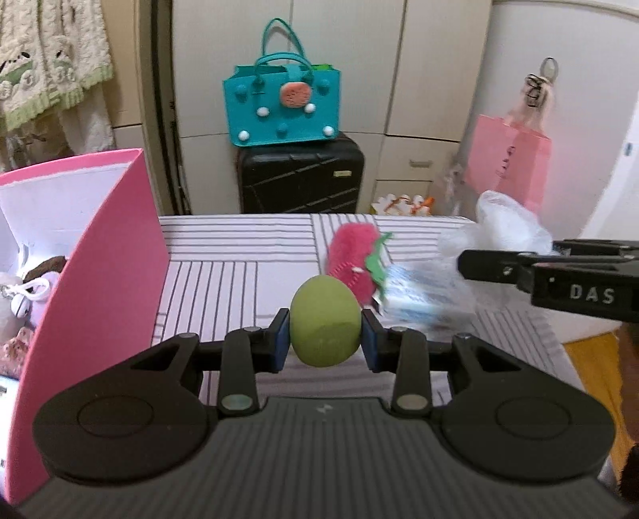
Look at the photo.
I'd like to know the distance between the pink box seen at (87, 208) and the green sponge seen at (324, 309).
8.6 in
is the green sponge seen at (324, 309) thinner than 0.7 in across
no
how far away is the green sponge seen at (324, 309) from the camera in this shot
5.2 in
